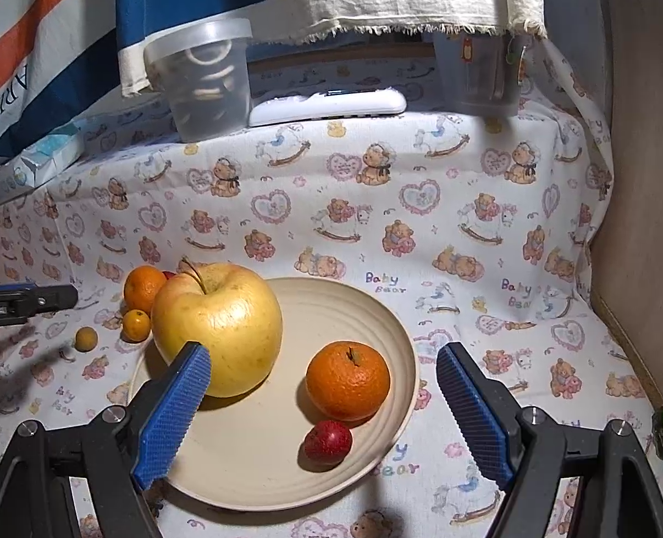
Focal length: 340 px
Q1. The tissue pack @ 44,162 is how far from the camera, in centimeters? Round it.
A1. About 30 cm

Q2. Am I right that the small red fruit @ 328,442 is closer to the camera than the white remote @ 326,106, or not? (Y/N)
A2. Y

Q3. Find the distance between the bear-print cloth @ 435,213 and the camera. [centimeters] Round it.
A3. About 29 cm

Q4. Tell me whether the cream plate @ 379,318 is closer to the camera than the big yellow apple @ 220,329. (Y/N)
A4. N

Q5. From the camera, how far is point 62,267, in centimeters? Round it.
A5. About 36 cm

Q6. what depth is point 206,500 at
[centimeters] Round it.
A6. About 13 cm

